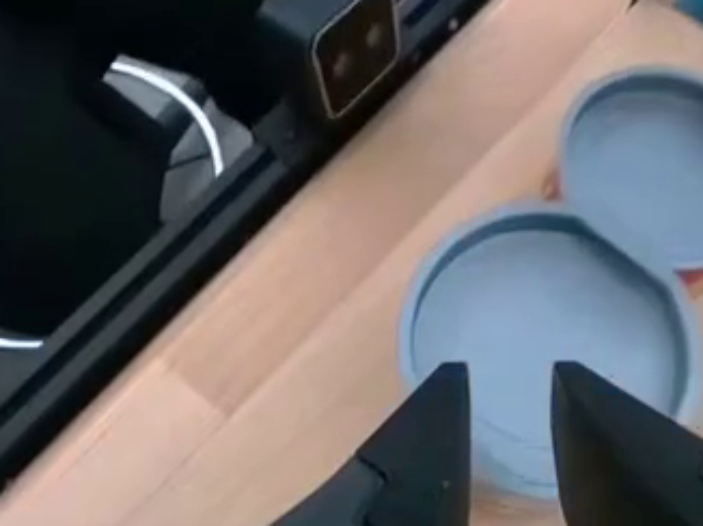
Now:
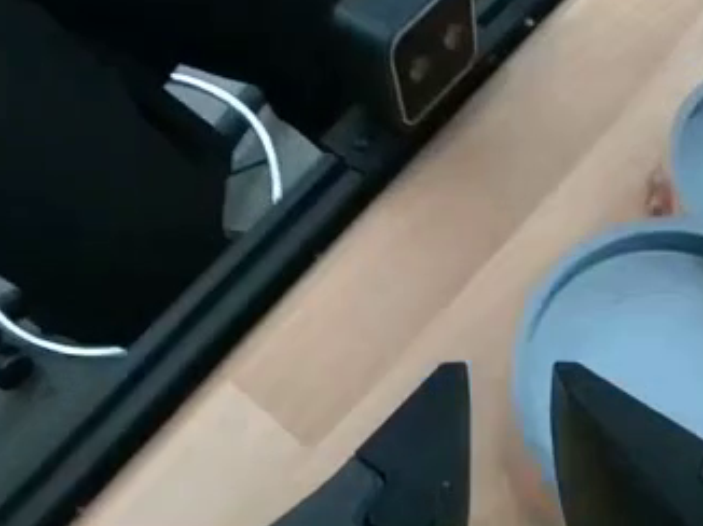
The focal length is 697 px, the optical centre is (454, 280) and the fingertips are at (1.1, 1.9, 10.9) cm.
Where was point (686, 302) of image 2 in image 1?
[558, 277]
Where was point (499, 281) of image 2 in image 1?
[407, 260]
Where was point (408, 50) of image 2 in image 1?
[331, 47]
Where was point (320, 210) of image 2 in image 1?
[247, 198]
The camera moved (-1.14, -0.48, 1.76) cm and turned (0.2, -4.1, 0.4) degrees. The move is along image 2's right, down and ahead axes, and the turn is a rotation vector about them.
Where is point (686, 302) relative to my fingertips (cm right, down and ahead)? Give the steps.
Match in image 1: (558, 277)
Lens distortion: small
Without the rotation = (558, 277) rotated by (-0.2, 4.1, -0.4) degrees = (610, 278)
Disparity in x = 610 - 686 = -76 px
Pixels from centre = 610 - 454 = 156 px
Depth = (focal length · move right - pixels from centre · move ahead) / disparity = (697 · (-1.14) - 156 · 1.76) / (-76) = (-794.58 - 274.56) / (-76) = -1069.14 / (-76) = 14.1 cm
Right of the camera = (x - centre x) · depth / focal length = (686 - 454) · 14.1 / 697 = 4.7 cm
Down from the camera = (y - centre y) · depth / focal length = (302 - 280) · 14.1 / 697 = 0.4 cm
Offset = (right, down, depth) - fingertips = (4.7, 0.4, 14.1) - (1.1, 1.9, 10.9) = (3.6, -1.5, 3.2) cm
Between the fingers? no
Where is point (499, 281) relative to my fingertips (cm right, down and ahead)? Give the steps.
Match in image 1: (407, 260)
Lens distortion: small
Without the rotation = (407, 260) rotated by (-0.2, 4.1, -0.4) degrees = (457, 263)
Disparity in x = 457 - 499 = -42 px
Pixels from centre = 457 - 454 = 3 px
Depth = (focal length · move right - pixels from centre · move ahead) / disparity = (697 · (-1.14) - 3 · 1.76) / (-42) = (-794.58 - 5.28) / (-42) = -799.86 / (-42) = 19.0 cm
Right of the camera = (x - centre x) · depth / focal length = (499 - 454) · 19.0 / 697 = 1.2 cm
Down from the camera = (y - centre y) · depth / focal length = (281 - 280) · 19.0 / 697 = 0.0 cm
Offset = (right, down, depth) - fingertips = (1.2, 0.0, 19.0) - (1.1, 1.9, 10.9) = (0.1, -1.9, 8.1) cm
Between the fingers? no
